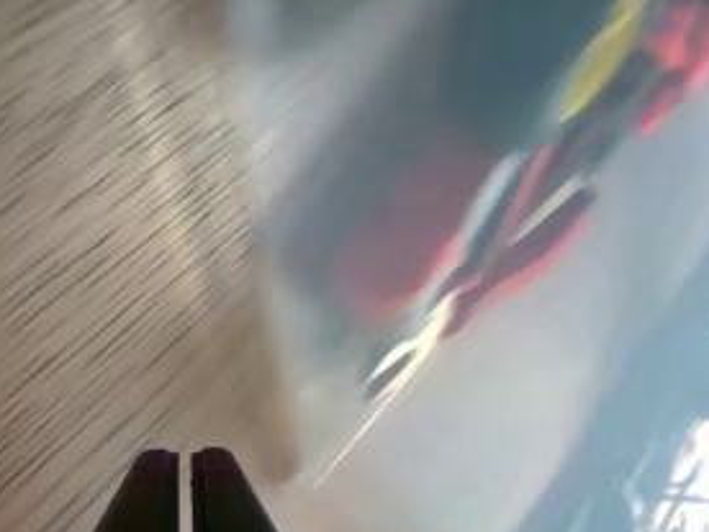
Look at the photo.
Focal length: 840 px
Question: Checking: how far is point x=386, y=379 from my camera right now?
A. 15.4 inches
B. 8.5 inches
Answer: B

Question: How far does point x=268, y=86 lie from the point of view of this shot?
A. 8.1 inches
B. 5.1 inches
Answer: B

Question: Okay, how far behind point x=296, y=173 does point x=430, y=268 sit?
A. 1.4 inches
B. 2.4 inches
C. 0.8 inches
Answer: B

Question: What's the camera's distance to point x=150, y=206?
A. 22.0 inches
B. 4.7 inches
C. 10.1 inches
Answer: B

